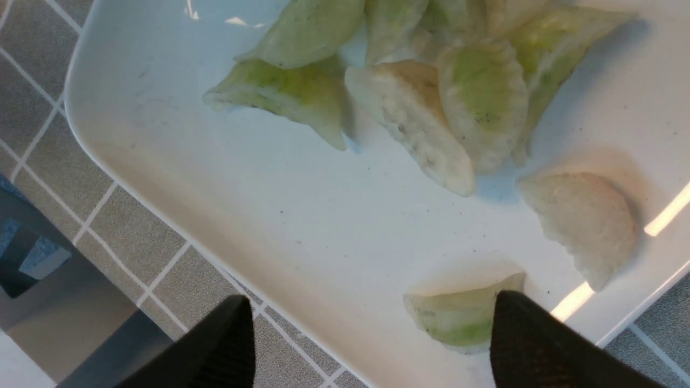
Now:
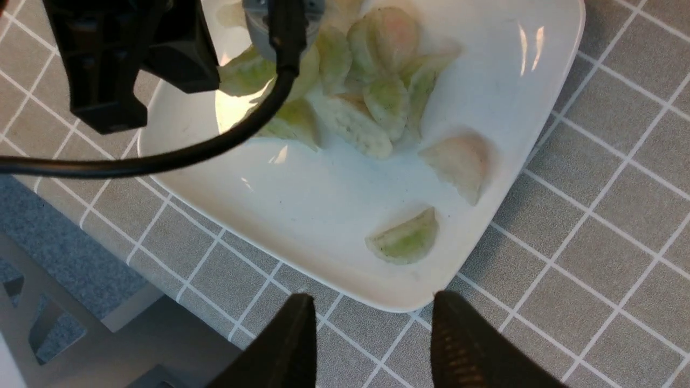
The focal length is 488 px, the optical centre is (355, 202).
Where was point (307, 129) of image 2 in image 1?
[333, 111]
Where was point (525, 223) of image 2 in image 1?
[675, 325]
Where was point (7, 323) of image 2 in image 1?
out of view
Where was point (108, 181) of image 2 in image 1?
[42, 129]
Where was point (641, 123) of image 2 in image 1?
out of view
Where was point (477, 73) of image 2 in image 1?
[665, 54]
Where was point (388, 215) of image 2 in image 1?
[447, 268]
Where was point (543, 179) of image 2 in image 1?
out of view
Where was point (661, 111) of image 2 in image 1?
out of view
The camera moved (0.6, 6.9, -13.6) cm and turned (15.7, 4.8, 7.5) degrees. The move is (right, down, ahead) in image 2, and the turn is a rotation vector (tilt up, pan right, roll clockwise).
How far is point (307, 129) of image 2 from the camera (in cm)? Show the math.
Match in image 1: (333, 111)
Lens distortion: small
With the camera's turn undone = (333, 111) rotated by (-15.7, -4.8, -7.5) degrees = (289, 252)
Parallax in y = 252 - 129 = 123 px
Pixels from centre = 252 - 202 = 50 px
Depth = (focal length * move down - pixels from centre * move ahead) / parallax = (488 * 6.9 - 50 * (-13.6)) / 123 = (3367.2 - (-680)) / 123 = 4047.2 / 123 = 32.9 cm
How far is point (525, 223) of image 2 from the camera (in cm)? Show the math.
Match in image 1: (675, 325)
Lens distortion: small
With the camera's turn undone = (675, 325) rotated by (-15.7, -4.8, -7.5) degrees = (670, 425)
Parallax in y = 425 - 223 = 202 px
Pixels from centre = 425 - 202 = 223 px
Depth = (focal length * move down - pixels from centre * move ahead) / parallax = (488 * 6.9 - 223 * (-13.6)) / 202 = (3367.2 - (-3032.8)) / 202 = 6400 / 202 = 31.7 cm
